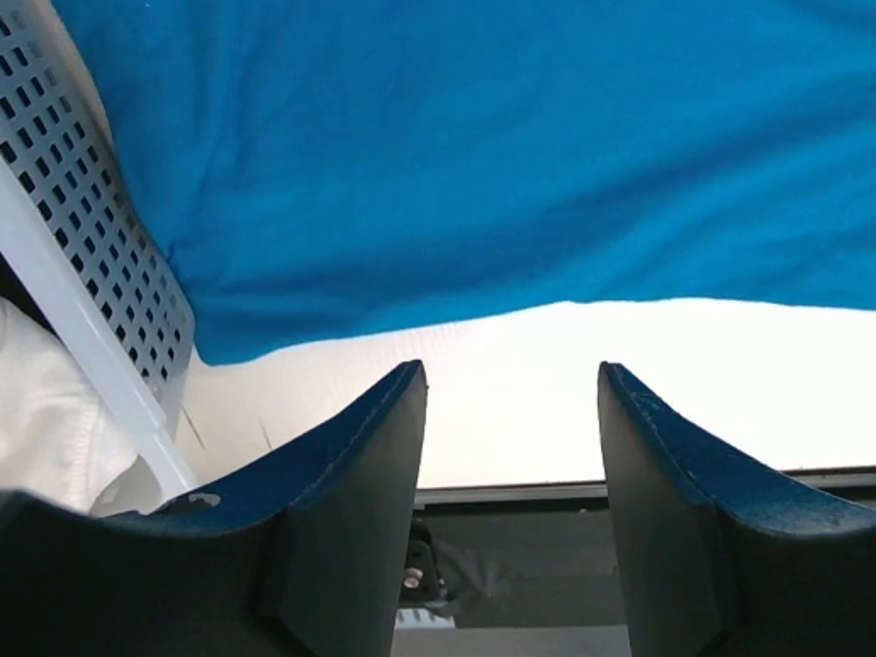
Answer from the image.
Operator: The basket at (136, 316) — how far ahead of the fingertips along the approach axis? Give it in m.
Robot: 0.079m.
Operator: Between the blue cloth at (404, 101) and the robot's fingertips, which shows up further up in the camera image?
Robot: The blue cloth at (404, 101).
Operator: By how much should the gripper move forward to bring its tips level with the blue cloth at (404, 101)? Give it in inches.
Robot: 6.0in.
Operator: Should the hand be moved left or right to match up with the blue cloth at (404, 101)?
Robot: Left.
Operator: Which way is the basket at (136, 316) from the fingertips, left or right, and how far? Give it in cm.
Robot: Left: 15.0cm.
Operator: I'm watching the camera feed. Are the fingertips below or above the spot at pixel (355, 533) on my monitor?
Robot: Above.
